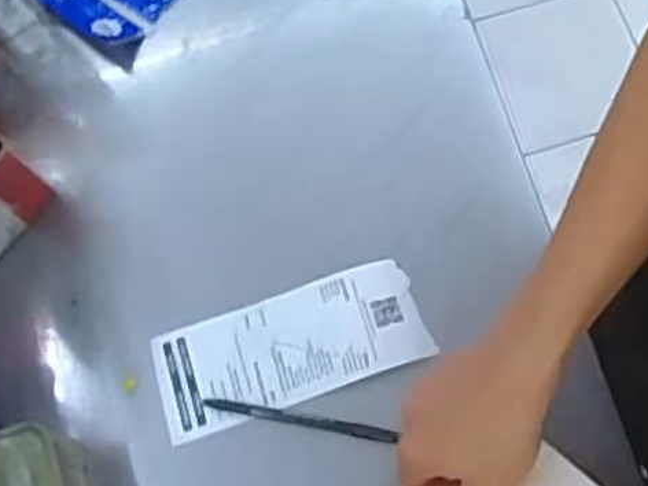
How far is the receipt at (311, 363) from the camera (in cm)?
64.2
